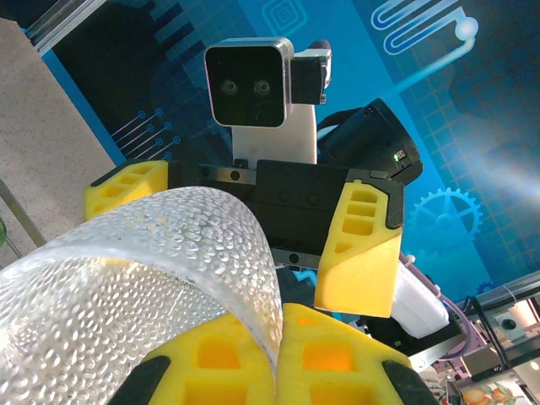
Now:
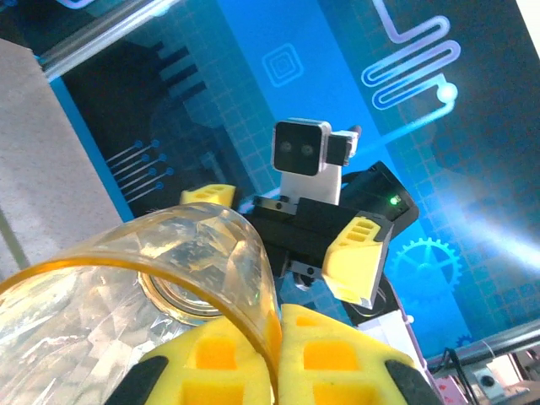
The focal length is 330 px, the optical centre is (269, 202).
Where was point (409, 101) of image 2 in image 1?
[424, 42]
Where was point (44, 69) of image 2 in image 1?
[33, 42]
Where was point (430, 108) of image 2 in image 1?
[448, 48]
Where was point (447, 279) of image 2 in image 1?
[467, 229]
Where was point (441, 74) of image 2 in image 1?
[460, 8]
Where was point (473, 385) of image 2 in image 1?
[495, 328]
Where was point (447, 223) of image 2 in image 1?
[467, 171]
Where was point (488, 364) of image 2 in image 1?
[509, 309]
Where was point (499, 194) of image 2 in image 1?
[524, 136]
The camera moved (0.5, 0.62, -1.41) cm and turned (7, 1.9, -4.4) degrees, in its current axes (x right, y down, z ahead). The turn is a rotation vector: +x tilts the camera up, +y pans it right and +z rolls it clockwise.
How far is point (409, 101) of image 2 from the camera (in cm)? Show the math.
Match in image 1: (424, 42)
Lens distortion: small
Without the rotation = (424, 42) rotated by (-7, -1.9, 4.4) degrees = (414, 102)
Shift in x = 414 - 409 = 5 px, too small to triangulate
Depth ≈ 69.1 cm
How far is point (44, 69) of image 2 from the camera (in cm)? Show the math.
Match in image 1: (33, 42)
Lens distortion: small
Without the rotation = (33, 42) rotated by (-7, -1.9, 4.4) degrees = (40, 69)
Shift in x = 40 - 44 = -4 px, too small to triangulate
Depth ≈ 74.1 cm
